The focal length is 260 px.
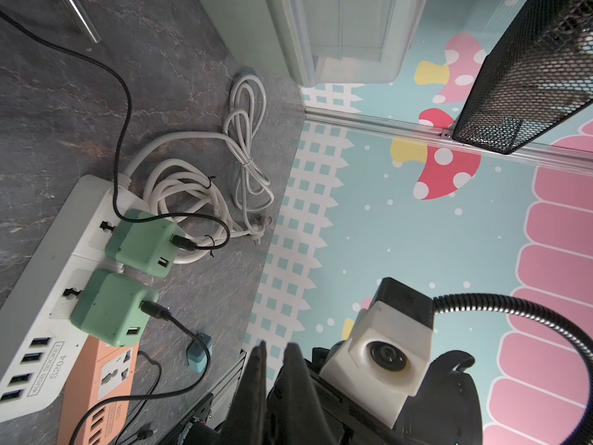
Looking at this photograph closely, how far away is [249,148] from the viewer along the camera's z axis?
42.2 cm

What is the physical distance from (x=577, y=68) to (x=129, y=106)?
1.338ft

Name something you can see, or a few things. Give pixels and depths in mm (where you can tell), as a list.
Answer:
- white power strip (33,332): 152 mm
- coiled white cord (248,145)

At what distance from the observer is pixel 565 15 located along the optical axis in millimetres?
233

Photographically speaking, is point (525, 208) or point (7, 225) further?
point (525, 208)

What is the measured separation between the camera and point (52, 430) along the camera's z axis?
0.213m

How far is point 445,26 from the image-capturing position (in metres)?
0.466

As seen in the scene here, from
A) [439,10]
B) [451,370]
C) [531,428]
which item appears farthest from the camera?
[531,428]

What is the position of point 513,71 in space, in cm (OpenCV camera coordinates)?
(23.5, -15.5, 30.1)

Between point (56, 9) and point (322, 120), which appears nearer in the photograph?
point (56, 9)

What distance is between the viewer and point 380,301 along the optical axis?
15.5 centimetres

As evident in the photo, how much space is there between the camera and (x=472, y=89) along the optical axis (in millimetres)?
443

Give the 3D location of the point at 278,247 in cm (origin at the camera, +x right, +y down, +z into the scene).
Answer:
(-5.9, 7.2, 81.6)

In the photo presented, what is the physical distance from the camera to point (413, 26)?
239mm

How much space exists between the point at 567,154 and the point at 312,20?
79.8 centimetres

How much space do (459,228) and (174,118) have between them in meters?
0.747

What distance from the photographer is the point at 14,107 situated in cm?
13.7

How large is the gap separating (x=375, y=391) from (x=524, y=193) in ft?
2.631
